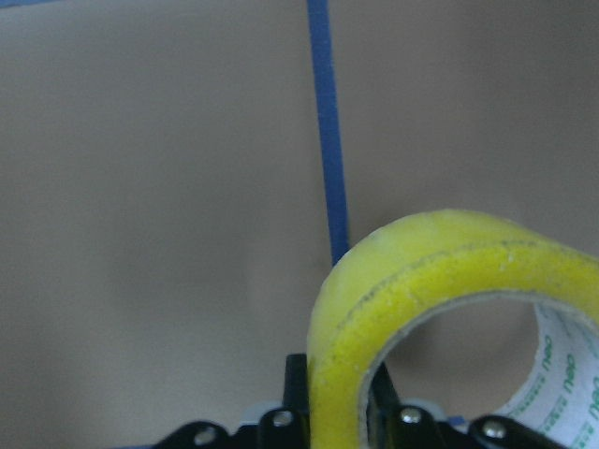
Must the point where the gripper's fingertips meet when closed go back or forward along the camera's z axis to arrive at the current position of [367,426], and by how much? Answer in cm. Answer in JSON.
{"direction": "back", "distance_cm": 2.6}

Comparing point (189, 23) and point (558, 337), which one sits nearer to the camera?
point (558, 337)

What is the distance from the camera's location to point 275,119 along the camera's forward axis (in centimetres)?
21.3

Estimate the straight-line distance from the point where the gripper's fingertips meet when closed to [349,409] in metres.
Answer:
0.03

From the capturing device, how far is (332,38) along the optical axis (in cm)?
20.8

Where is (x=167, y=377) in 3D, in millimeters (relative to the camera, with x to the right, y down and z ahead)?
(-70, 80, 227)

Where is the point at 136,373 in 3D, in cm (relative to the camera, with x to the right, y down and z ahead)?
(-8.6, 7.8, 22.7)

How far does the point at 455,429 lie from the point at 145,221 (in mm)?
168

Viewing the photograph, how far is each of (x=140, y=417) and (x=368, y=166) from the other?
176 mm

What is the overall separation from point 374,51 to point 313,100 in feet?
0.12

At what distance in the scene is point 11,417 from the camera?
23.1 cm

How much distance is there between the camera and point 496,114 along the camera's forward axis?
8.31 inches

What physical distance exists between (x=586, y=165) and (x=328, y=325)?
16.2 cm

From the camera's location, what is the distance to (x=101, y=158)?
0.22 metres

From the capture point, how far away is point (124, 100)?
213mm

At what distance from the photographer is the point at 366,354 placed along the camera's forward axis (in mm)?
127

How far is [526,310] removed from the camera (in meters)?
0.22

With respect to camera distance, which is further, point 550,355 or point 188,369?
point 188,369

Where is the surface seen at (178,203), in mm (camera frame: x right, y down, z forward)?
(-62, -11, 218)

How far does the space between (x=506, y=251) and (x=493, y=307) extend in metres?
0.11

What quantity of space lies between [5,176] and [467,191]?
0.23 metres

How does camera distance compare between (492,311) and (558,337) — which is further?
(492,311)

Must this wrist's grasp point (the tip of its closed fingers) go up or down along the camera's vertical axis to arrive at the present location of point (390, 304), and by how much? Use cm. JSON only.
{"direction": "up", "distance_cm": 3.5}

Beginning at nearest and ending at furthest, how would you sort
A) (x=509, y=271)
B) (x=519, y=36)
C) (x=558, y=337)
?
(x=509, y=271)
(x=558, y=337)
(x=519, y=36)

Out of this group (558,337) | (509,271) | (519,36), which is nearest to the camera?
(509,271)

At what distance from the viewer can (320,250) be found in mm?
219

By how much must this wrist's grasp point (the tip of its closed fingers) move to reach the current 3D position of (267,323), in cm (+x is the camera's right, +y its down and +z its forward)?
(-2.9, -0.7, 6.3)
